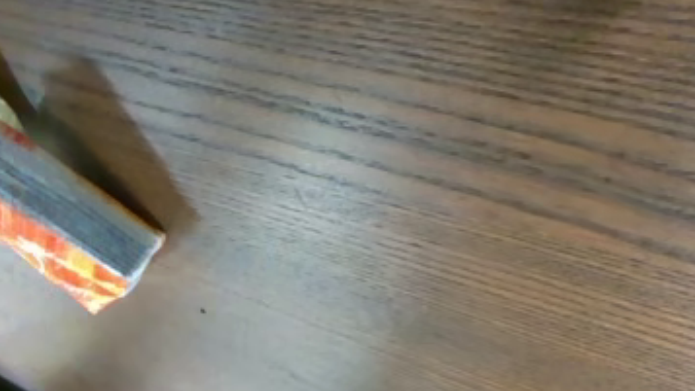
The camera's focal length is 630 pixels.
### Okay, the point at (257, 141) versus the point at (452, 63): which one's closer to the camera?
point at (452, 63)

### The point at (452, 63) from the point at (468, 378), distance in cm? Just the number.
10.5

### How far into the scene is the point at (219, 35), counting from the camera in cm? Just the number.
16.9

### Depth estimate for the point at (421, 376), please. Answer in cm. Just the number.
20.7

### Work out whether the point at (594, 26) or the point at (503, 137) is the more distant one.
point at (503, 137)

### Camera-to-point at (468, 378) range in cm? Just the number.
19.3

